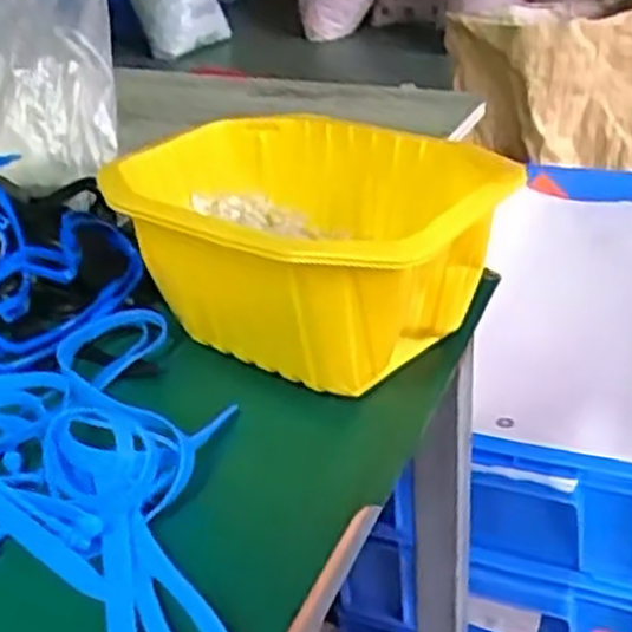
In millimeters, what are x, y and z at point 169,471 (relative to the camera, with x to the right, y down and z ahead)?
(-77, 82, 498)

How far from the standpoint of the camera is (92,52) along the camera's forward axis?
2.907 feet

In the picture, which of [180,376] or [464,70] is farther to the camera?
[464,70]

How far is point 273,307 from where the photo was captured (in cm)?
53.9

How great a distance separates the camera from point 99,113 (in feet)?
2.886

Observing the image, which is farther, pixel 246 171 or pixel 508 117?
pixel 508 117

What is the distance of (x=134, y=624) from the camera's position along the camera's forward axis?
16.55 inches

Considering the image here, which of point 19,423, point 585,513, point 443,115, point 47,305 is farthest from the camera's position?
point 443,115

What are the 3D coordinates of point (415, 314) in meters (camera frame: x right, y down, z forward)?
(0.061, -0.001, 0.577)

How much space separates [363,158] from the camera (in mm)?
649

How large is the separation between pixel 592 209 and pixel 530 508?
0.590m

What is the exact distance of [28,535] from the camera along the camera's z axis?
47.7cm

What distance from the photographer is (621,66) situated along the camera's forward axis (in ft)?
5.001

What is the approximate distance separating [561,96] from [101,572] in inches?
51.74

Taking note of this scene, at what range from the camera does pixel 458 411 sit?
0.731 meters

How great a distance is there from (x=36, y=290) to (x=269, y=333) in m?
0.216

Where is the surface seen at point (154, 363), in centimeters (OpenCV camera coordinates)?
(-10.6, 3.1, 62.4)

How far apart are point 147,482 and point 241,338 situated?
129mm

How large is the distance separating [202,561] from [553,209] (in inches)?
34.37

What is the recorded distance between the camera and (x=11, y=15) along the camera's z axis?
2.854 feet

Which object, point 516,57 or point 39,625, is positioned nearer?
point 39,625

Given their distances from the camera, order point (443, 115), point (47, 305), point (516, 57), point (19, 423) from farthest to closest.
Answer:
point (516, 57), point (443, 115), point (47, 305), point (19, 423)

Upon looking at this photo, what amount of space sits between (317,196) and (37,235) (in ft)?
0.707
